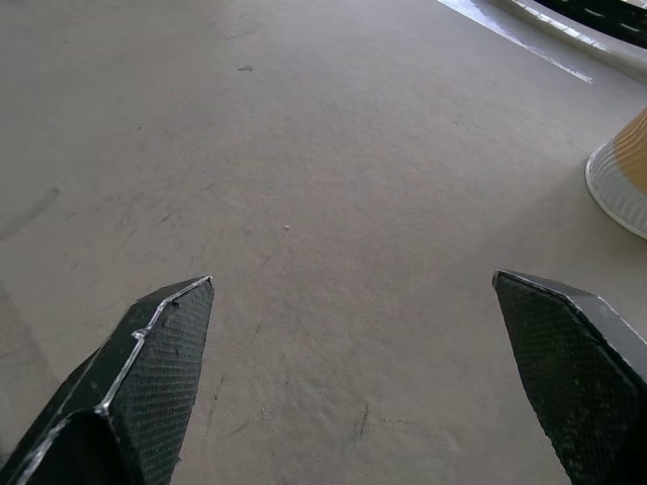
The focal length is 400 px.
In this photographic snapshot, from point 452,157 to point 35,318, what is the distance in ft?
0.617

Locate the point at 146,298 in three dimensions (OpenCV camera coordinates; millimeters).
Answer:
(-35, 11, 81)

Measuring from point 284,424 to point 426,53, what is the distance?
23.4 centimetres

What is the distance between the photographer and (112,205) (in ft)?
0.542

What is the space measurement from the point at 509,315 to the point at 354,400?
0.189 feet

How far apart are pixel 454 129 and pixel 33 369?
20.9cm

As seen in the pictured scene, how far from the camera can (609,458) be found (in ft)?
0.204

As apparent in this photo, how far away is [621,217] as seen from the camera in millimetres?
180

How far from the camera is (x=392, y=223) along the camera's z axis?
171 millimetres

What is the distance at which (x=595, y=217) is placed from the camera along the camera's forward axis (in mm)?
183

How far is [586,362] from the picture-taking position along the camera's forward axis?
0.067 metres

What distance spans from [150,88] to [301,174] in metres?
0.100

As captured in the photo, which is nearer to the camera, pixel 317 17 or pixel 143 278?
pixel 143 278

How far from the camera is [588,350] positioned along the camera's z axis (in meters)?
0.066

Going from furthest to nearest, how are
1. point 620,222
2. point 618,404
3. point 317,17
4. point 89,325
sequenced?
point 317,17 > point 620,222 > point 89,325 > point 618,404

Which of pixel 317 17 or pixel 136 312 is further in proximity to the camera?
pixel 317 17

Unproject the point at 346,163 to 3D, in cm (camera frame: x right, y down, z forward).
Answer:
(1.3, -3.8, 19.0)

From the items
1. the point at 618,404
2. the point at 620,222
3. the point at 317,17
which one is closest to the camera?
the point at 618,404

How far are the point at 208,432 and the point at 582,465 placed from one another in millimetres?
94

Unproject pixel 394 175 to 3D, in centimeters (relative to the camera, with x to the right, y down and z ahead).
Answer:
(3.6, -3.2, 18.7)

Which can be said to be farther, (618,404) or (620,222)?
(620,222)

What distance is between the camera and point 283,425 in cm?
12.1

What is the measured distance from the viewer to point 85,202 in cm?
16.4
